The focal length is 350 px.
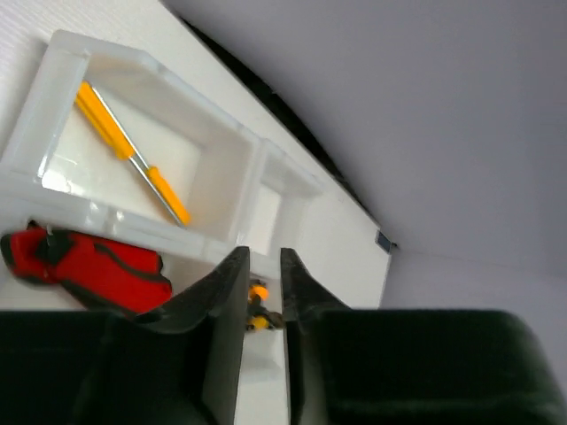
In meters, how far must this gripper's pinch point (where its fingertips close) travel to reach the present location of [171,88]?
0.179

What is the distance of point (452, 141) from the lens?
43.7 centimetres

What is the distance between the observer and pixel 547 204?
0.496 m

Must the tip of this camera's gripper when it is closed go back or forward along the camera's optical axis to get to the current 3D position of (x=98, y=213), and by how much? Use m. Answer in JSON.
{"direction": "forward", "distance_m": 0.072}

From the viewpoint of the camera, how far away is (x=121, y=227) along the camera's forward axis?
235 millimetres

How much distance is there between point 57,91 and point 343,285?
0.572m

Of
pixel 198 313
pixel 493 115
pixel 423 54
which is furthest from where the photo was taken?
pixel 493 115

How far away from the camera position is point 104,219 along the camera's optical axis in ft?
0.738

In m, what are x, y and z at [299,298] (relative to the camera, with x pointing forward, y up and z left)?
(0.088, -0.021, -0.006)

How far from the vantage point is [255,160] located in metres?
0.334

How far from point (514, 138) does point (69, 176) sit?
45.2 centimetres

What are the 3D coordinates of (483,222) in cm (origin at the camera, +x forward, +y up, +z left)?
(62.8, -1.3, -37.6)

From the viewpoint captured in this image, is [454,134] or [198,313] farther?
[454,134]

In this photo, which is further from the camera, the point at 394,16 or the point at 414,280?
the point at 414,280

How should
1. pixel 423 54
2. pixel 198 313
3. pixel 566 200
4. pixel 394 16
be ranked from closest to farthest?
pixel 198 313
pixel 394 16
pixel 423 54
pixel 566 200

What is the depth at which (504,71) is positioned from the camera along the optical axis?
308mm

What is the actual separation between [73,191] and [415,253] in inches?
33.28

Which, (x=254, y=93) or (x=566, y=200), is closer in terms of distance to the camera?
(x=254, y=93)

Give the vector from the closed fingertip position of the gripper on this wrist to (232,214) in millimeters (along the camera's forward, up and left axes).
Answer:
(175, 18, 36)

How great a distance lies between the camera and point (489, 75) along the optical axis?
0.318 meters

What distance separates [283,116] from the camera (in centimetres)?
48.9

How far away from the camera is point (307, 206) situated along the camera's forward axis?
0.482 meters

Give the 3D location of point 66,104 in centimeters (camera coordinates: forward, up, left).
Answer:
(23.2, 7.5, 14.2)

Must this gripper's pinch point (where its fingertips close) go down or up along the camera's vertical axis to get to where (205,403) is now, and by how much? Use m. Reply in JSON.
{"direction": "down", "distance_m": 0.020}

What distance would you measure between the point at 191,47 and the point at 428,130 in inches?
11.64

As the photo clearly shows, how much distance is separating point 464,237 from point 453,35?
1.751 feet

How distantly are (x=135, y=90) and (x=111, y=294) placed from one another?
16.3cm
